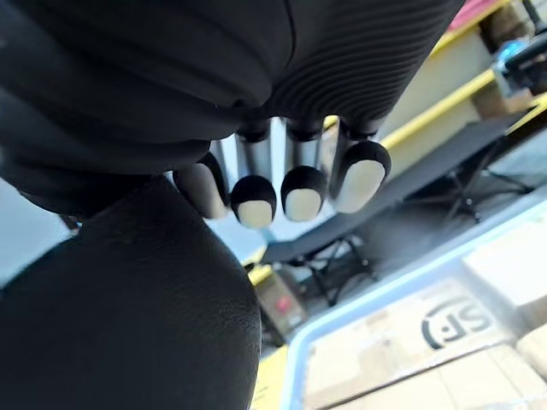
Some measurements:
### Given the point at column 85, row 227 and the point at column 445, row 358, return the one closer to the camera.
Of the point at column 85, row 227 and the point at column 445, row 358, the one in front from the camera's view is the point at column 85, row 227.

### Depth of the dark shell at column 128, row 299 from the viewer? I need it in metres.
The estimated depth of the dark shell at column 128, row 299 from the camera is 0.062 meters.

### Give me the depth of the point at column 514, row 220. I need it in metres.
The depth of the point at column 514, row 220 is 0.402 meters.

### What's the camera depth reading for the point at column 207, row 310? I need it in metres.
The scene depth at the point at column 207, row 310 is 0.077 meters.

